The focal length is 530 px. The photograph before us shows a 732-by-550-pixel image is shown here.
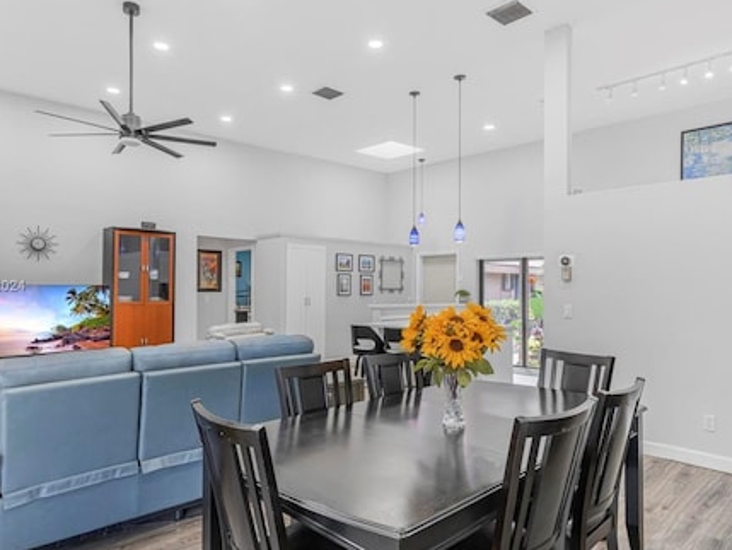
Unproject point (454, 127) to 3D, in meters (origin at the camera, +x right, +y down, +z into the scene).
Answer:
(1.23, -2.05, 7.48)

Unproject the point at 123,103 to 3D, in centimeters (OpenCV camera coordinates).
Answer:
(-298, -210, 646)

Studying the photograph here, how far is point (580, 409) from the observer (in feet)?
5.43

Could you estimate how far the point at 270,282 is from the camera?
8308 mm

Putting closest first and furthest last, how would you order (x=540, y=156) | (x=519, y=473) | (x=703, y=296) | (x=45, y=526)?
(x=519, y=473)
(x=45, y=526)
(x=703, y=296)
(x=540, y=156)

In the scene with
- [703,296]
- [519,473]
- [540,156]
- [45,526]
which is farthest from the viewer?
[540,156]

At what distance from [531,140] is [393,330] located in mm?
3821

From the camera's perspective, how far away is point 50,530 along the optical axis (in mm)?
2430

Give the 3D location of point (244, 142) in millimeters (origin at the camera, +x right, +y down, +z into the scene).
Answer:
(-1904, -2062, 8287)

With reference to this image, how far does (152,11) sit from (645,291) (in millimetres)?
4626

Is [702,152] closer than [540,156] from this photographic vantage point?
Yes

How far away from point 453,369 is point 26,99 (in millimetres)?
6487

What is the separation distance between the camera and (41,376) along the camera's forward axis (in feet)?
7.84

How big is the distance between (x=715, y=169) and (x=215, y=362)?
6156 millimetres

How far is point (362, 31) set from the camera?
15.3 ft

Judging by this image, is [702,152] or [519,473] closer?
[519,473]

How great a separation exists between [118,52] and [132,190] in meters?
2.42

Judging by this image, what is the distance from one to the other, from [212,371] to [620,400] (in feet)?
6.81

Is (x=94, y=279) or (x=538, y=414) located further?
(x=94, y=279)

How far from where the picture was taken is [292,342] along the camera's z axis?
348 cm

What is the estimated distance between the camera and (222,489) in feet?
5.22

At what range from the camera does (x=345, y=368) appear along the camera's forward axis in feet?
8.97

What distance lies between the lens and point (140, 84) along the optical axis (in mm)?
5830
